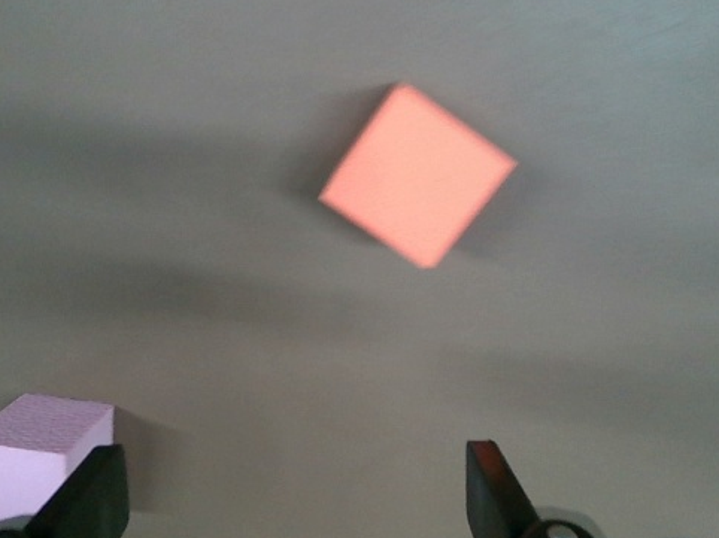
what sideways move puts the gripper in line with the orange block at <419, 172>? (Unit: centimeters) Positive means right. Answer: 4.7
Sideways adjustment for the pale pink block at <26, 450>? (Unit: centimeters) Use signs: + is right. Answer: -15.4
How much do I need to move up or down, in my own frame, to center the gripper on the orange block at <419, 172>? (Unit: centimeters) Count up as positive. Answer: 7.9
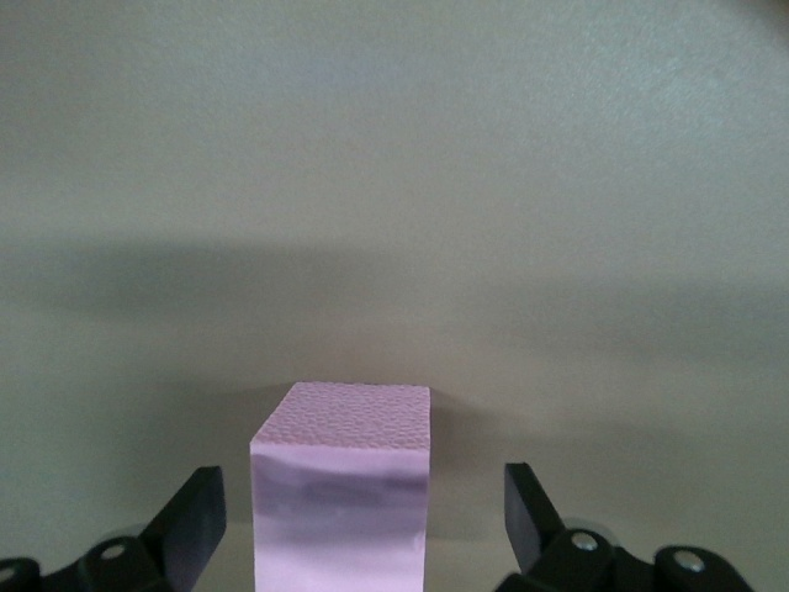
what sideways move puts the gripper in line with the pale pink block? (Unit: centimeters) Count right as positive. Answer: -0.7
How much do I need to move up or down, in my own frame, to center the gripper on the pale pink block? (Unit: centimeters) Count up as positive. Answer: 1.2
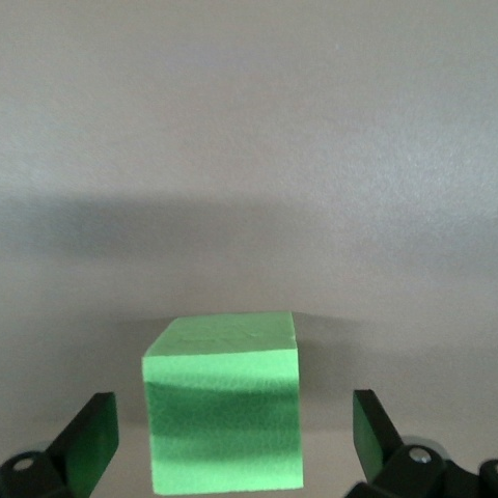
what sideways move puts the gripper in line with the green block? (Unit: centimeters) Use signs: + is right. Answer: -0.5
How much do I need to move up or down, in my own frame, to center the gripper on the green block? (Unit: centimeters) Use signs: + is up. Answer: 1.6
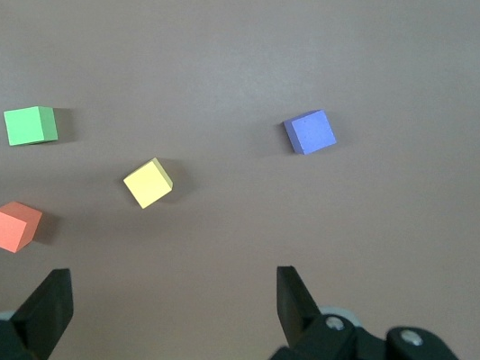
what sideways move puts the gripper in line with the yellow cube? (Unit: centimeters) Count right as positive. Answer: -6.9
